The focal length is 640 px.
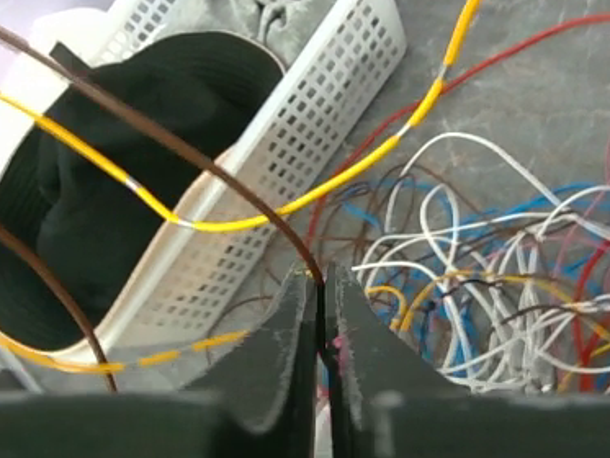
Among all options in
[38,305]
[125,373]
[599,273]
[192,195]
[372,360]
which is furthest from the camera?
[125,373]

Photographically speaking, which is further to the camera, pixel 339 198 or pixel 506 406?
pixel 339 198

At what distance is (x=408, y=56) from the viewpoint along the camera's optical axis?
18.24 inches

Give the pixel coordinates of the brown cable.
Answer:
(123, 113)

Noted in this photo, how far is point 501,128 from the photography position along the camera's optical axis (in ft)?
1.291

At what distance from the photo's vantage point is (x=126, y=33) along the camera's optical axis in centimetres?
55.1

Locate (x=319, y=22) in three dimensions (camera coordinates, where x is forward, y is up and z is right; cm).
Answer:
(41.5, 13.7, 1.0)

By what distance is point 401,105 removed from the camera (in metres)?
0.449

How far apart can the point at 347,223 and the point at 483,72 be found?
136 millimetres

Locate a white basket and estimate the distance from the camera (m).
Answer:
[303, 107], 0.400 m

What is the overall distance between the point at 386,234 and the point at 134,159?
0.541 feet

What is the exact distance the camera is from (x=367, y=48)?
41.4 centimetres

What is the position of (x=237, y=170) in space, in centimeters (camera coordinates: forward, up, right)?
(38.8, 3.6, -4.0)

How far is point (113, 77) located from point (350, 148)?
0.557 ft

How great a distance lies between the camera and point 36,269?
1.444ft

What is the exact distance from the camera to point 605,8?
376mm

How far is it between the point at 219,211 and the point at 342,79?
0.385ft

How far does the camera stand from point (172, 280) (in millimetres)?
407

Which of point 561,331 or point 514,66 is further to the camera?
point 514,66
